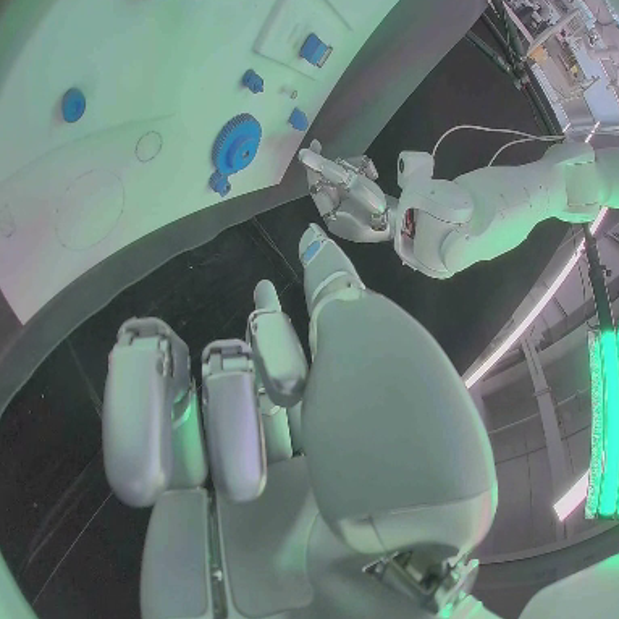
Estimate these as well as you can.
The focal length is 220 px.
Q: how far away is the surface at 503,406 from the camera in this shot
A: 183 cm
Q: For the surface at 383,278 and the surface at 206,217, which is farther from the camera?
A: the surface at 383,278
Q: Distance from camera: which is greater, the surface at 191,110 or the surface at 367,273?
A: the surface at 367,273
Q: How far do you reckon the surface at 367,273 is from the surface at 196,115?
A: 94 cm
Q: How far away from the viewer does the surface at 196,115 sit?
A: 15 cm
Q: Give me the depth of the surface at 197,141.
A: 17 cm
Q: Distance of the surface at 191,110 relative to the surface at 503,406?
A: 310 cm
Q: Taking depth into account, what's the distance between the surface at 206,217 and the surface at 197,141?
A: 11 cm
